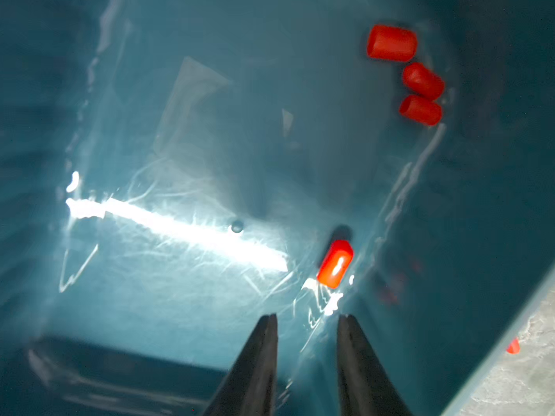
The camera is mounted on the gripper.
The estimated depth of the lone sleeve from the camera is 0.130 m.
